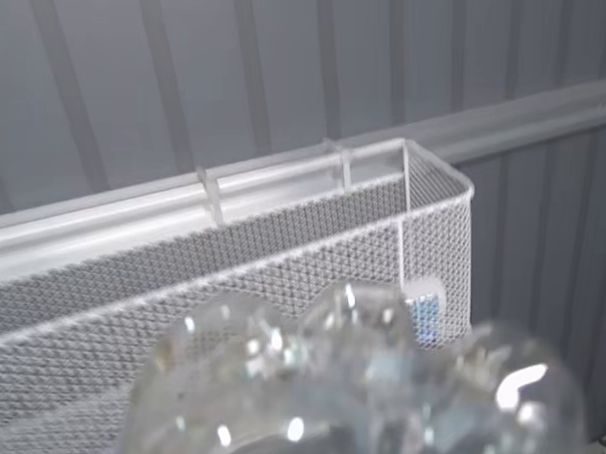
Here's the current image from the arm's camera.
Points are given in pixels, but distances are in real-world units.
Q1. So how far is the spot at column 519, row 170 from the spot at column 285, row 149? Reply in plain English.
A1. Going straight from the spot at column 519, row 170 to the spot at column 285, row 149 covers 237 millimeters.

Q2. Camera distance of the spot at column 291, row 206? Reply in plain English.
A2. The spot at column 291, row 206 appears at a camera distance of 394 millimeters.

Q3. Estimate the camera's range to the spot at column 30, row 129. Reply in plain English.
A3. The range from the camera to the spot at column 30, row 129 is 343 millimeters.

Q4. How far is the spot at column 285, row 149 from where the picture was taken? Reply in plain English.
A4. The spot at column 285, row 149 lies at roughly 410 millimeters from the camera.

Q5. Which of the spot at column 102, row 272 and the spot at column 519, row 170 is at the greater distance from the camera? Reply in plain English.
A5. Measured from the camera, the farther of the spot at column 102, row 272 and the spot at column 519, row 170 is the spot at column 519, row 170.

